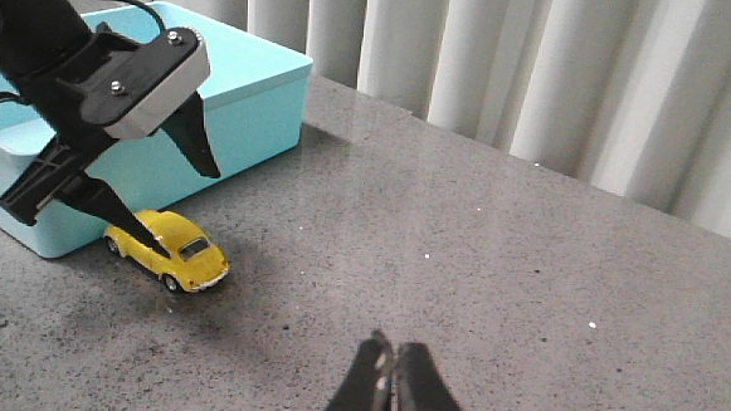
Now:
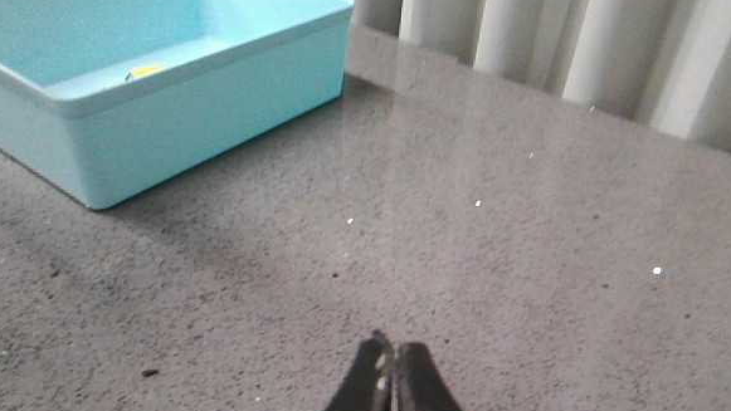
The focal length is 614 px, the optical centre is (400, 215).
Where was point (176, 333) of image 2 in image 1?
[126, 387]
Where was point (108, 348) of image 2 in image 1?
[57, 402]
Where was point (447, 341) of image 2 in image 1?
hidden
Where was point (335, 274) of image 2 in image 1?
[286, 327]
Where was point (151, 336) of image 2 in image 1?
[100, 389]
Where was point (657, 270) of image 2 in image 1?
[592, 325]
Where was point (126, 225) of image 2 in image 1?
[78, 275]
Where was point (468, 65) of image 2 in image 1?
[421, 119]
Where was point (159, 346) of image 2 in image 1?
[107, 400]
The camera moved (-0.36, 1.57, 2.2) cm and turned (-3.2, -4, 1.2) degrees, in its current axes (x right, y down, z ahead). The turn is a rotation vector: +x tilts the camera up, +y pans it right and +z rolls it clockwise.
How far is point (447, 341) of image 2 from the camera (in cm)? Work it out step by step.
Match in image 1: hidden, so can't triangulate
Estimated depth ≈ 40.7 cm
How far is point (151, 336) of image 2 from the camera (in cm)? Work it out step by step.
Match in image 1: (100, 389)
Lens distortion: small
With the camera's turn undone = (100, 389) rotated by (3.2, 4, -1.2) degrees = (158, 353)
Parallax in y = 353 − 336 = 17 px
Pixels from centre = 353 − 215 = 138 px
Depth = (focal length × move down − pixels from centre × move ahead) ÷ parallax = (614 × 1.57 − 138 × 2.2) ÷ 17 = (963.98 − 303.6) ÷ 17 = 660.38 ÷ 17 = 38.8 cm
